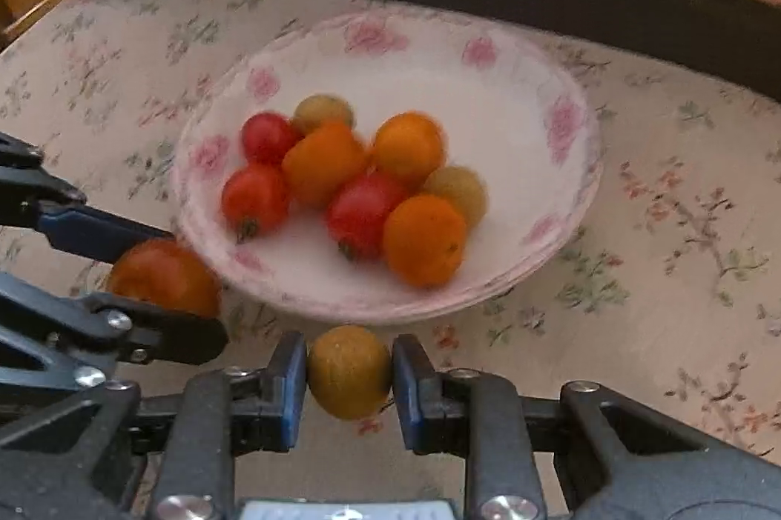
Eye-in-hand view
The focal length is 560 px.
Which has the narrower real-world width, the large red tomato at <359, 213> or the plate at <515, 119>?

the large red tomato

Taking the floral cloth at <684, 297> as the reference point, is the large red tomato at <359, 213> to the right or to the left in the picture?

left

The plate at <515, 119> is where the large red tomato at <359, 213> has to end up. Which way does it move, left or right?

right

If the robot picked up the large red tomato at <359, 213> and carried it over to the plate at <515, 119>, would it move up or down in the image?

up

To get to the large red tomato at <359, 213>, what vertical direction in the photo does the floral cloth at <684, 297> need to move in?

up

